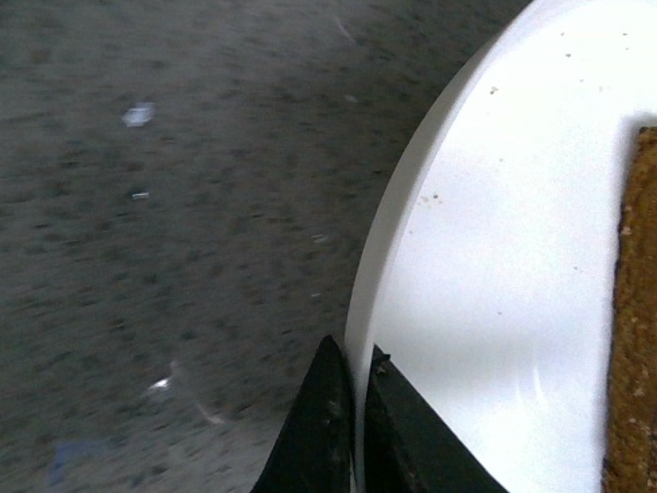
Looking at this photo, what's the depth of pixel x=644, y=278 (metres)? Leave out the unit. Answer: 0.141
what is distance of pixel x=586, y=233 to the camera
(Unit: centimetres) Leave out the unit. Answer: 14.1
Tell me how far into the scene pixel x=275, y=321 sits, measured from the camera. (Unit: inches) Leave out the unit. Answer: 5.4
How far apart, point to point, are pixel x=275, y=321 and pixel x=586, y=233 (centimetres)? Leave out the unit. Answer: 8.2
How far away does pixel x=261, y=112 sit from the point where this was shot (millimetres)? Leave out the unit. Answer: 132
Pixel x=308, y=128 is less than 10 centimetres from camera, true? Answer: no
